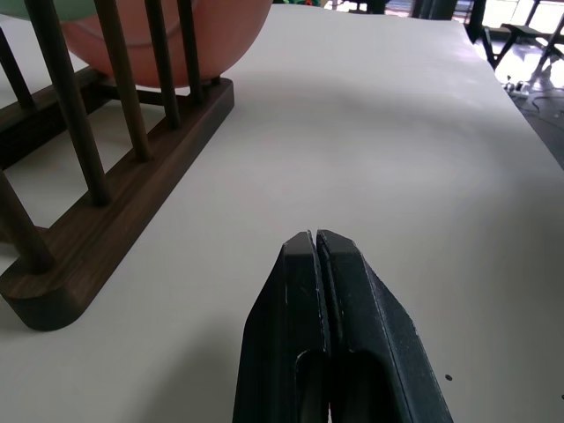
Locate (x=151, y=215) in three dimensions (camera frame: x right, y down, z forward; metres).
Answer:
(-0.065, 0.001, 0.173)

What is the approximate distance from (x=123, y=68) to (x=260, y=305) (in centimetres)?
13.6

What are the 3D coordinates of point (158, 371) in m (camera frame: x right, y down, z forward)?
(-0.042, 0.053, 0.115)

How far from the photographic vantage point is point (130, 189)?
6.51 inches

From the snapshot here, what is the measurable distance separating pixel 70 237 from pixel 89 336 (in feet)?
0.134

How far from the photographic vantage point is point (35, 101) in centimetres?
23.0

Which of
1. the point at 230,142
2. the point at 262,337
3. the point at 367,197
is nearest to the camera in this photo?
the point at 262,337

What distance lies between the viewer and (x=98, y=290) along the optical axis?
0.138 m

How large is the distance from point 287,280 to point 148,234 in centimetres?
11.4

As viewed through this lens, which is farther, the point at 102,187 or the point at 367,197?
the point at 367,197

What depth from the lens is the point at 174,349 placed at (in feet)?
0.401

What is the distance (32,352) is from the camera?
118 millimetres

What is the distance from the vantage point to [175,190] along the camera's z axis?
19.4cm

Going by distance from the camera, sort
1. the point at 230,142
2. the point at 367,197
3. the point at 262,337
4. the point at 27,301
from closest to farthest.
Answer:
1. the point at 262,337
2. the point at 27,301
3. the point at 367,197
4. the point at 230,142

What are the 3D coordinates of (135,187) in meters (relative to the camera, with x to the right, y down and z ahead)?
(-0.071, -0.013, 0.167)

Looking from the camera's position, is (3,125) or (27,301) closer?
(27,301)

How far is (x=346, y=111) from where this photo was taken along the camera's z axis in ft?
0.931

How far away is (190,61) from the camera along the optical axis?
0.221 meters

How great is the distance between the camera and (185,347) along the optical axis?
12.3cm

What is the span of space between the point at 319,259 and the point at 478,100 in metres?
0.320

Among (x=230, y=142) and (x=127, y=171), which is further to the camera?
(x=230, y=142)

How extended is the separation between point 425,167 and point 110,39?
0.189m

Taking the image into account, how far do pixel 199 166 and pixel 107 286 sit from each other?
9.4cm
